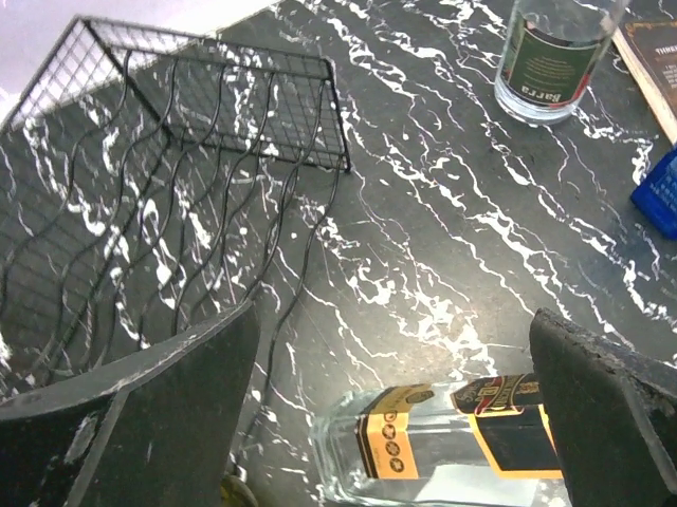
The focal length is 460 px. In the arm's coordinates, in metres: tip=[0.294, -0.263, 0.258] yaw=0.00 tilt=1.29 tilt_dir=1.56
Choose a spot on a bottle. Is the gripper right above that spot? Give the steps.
Bottle: pixel (560, 31)
Going straight down, the gripper lands at: (385, 390)
Error right in the image ~ 0.141 m
Error up in the image ~ 0.281 m
Image right, in the arm's axes = (cos(yaw), sin(yaw)) = (cos(0.00), sin(0.00)) = (1.000, 0.000)
Image up, in the arm's axes = (-sin(yaw), cos(yaw)) = (0.000, 1.000)
Move = error right * image right + error up * image up = 0.141 * (1.000, 0.000) + 0.281 * (0.000, 1.000) = (0.141, 0.281) m
New position = tip + move = (0.294, -0.263) + (0.141, 0.281) = (0.435, 0.018) m
Length of the move = sqrt(0.141**2 + 0.281**2) = 0.314 m
Lined up (within 0.02 m)? 0.314 >= 0.02, so no
